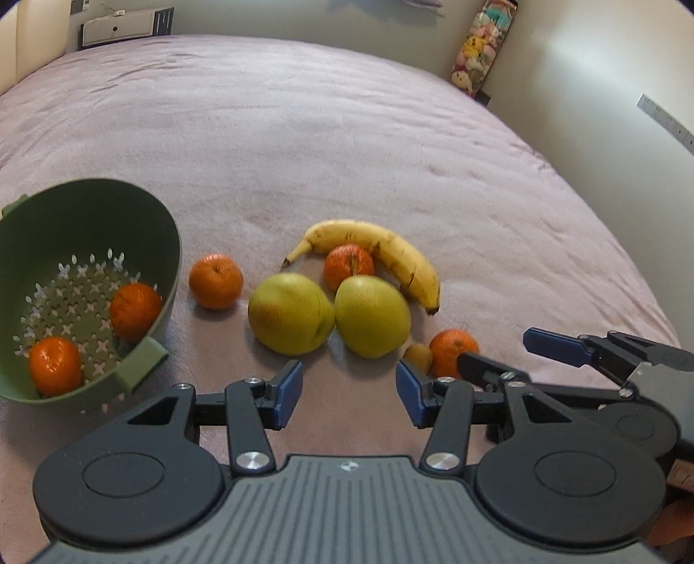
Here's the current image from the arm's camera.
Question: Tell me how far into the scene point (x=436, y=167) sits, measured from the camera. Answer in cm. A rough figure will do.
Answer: 54 cm

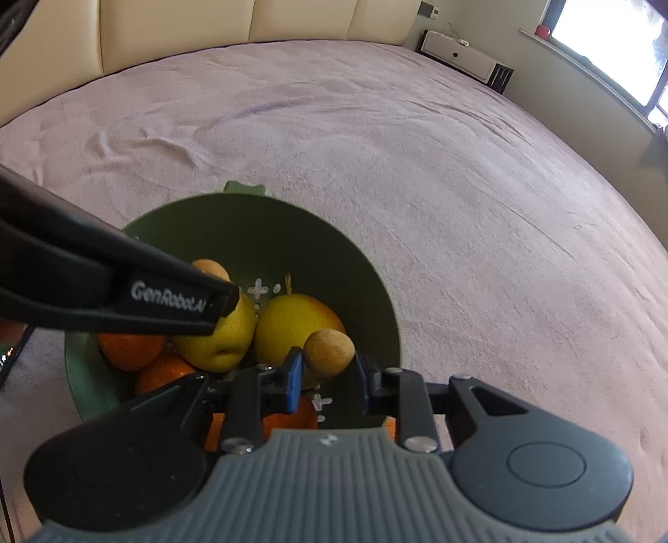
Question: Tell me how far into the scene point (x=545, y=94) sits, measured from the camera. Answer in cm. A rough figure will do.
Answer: 133 cm

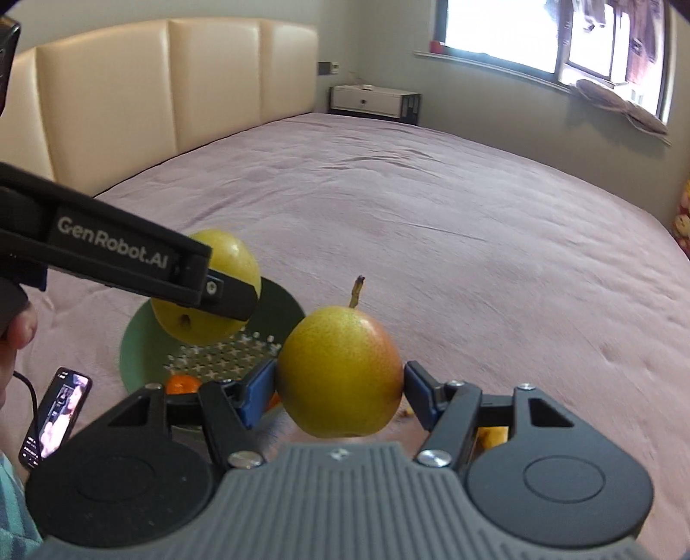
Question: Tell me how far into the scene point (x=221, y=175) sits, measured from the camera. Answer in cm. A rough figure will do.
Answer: 81 cm

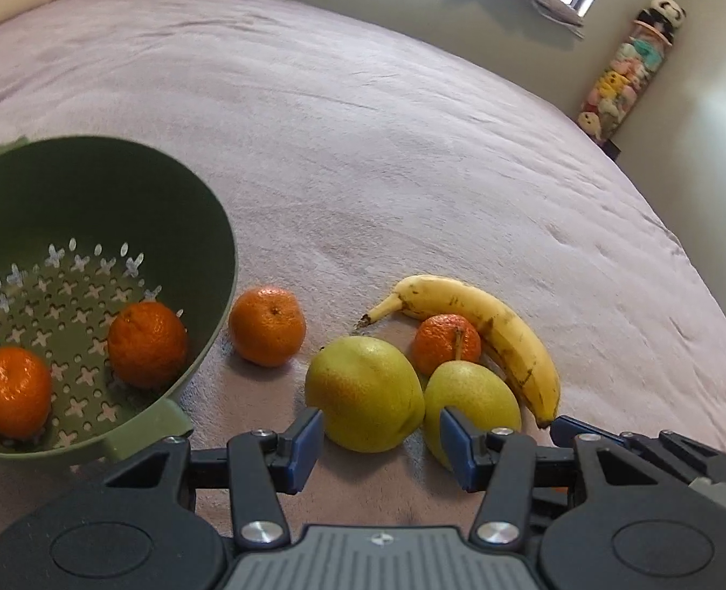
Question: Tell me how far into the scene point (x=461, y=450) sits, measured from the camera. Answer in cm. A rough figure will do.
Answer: 11 cm

